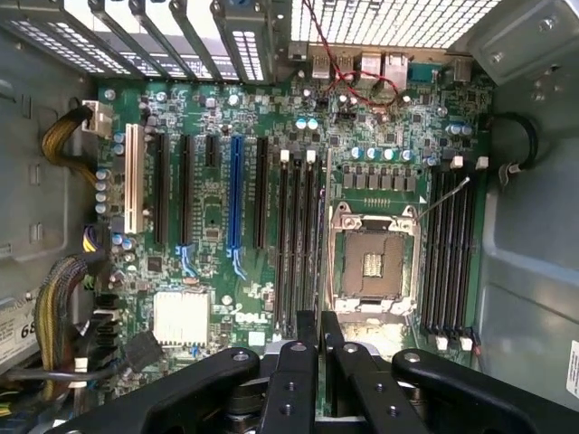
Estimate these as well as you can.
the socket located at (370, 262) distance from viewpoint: 296 millimeters
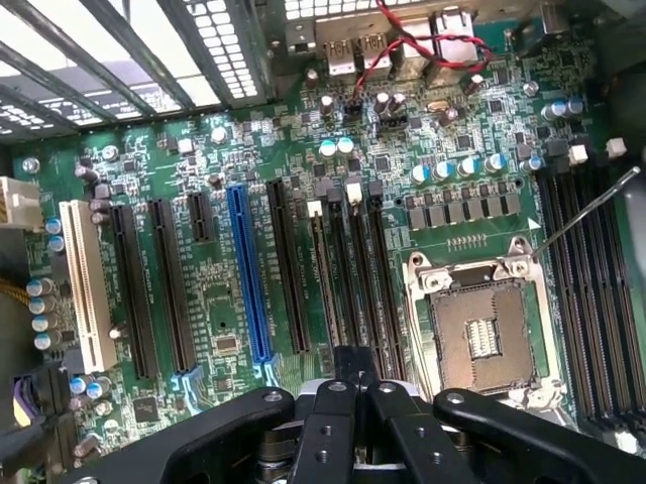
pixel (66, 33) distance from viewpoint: 129 millimeters
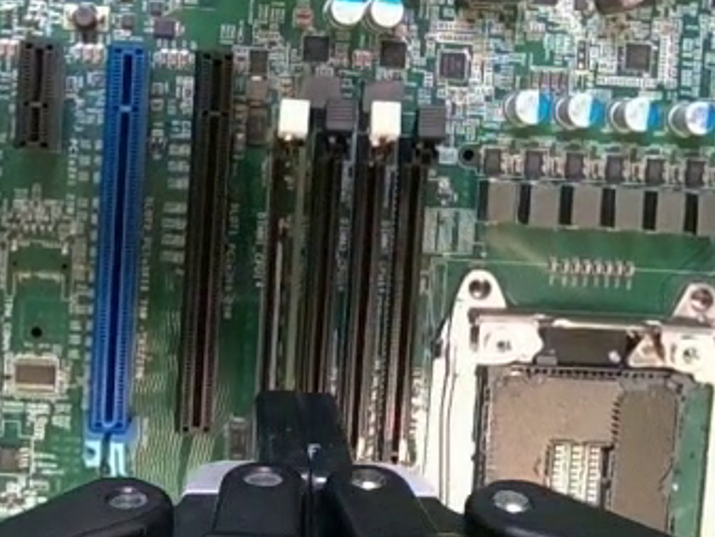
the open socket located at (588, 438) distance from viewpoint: 220 millimeters
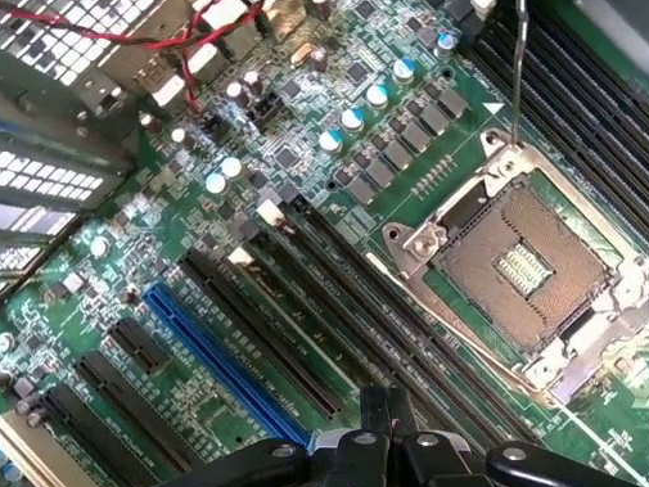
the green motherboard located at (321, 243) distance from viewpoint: 210 millimeters
